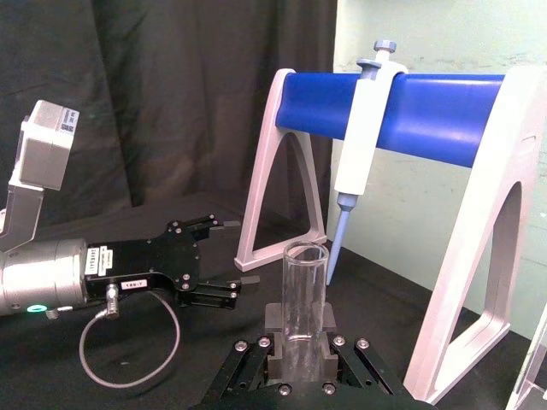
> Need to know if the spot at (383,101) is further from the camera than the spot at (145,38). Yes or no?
No
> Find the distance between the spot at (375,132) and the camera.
Looks like 30.2 cm.
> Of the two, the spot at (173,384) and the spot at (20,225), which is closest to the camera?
It's the spot at (20,225).
